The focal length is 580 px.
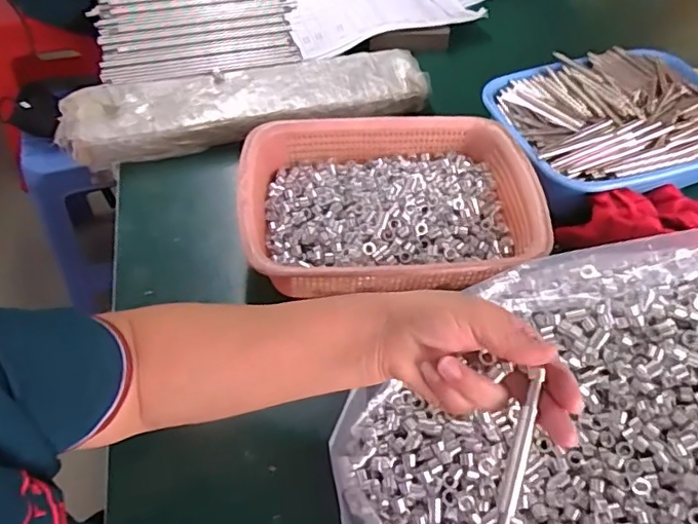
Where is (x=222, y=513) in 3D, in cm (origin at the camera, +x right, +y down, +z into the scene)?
(-9.8, 19.3, 44.8)

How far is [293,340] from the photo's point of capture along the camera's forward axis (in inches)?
16.12

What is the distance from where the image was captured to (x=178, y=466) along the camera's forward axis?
0.46 metres

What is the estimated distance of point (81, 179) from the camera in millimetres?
1115

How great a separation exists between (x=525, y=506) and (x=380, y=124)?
1.333ft

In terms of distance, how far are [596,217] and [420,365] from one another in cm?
30.3

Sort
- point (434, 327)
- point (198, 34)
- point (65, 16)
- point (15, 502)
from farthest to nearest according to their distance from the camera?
1. point (65, 16)
2. point (198, 34)
3. point (434, 327)
4. point (15, 502)

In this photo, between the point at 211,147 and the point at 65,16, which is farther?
the point at 65,16

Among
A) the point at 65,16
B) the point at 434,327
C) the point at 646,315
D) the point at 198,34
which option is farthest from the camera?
the point at 65,16

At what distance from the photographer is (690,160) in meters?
0.61

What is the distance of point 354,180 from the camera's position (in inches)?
24.54

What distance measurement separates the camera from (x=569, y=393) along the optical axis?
37.3cm

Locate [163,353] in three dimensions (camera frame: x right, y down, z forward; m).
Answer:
(-0.131, 0.065, 0.412)

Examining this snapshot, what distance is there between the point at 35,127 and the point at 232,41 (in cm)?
59.2

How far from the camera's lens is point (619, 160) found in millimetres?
607

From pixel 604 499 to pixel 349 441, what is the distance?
0.19 m

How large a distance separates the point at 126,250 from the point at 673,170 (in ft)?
1.89

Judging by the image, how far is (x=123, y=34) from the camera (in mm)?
749

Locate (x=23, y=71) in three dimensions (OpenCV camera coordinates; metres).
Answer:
(-0.780, -0.456, 1.391)

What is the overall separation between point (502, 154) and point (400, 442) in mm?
343

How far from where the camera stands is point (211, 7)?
0.78m

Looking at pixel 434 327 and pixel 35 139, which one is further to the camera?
pixel 35 139

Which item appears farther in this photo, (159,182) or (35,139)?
(35,139)
